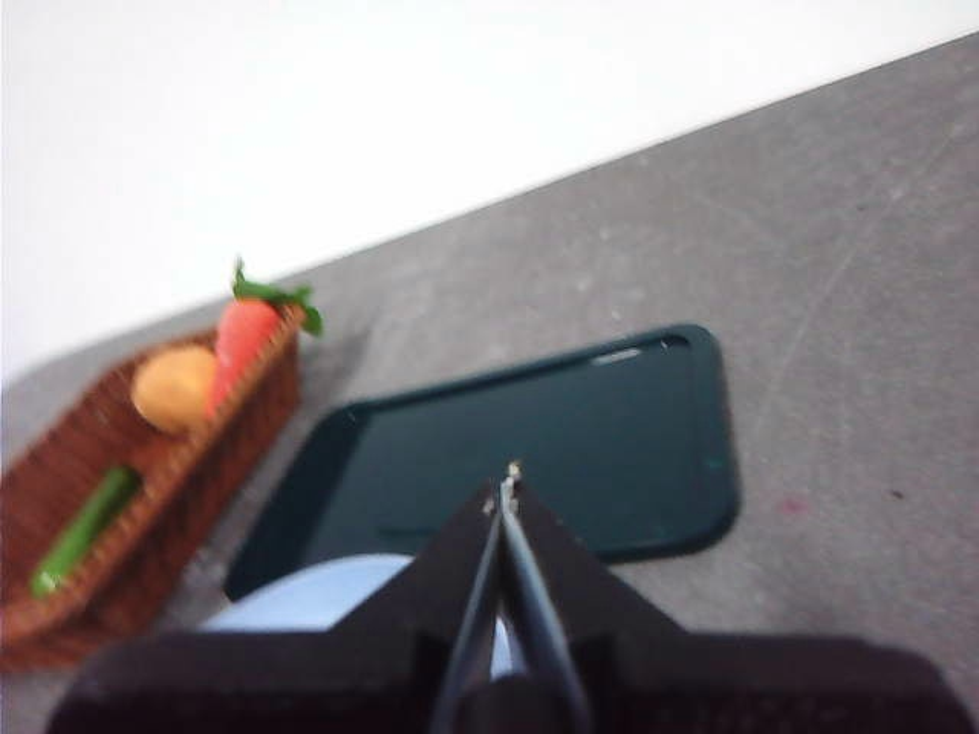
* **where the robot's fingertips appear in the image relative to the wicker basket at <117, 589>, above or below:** above
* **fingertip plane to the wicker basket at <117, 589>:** 156 mm
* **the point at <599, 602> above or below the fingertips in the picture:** below
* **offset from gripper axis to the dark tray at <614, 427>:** right: 58 mm and down: 86 mm
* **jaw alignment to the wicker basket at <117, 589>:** left: 184 mm and down: 148 mm
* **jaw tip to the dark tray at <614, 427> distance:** 228 mm
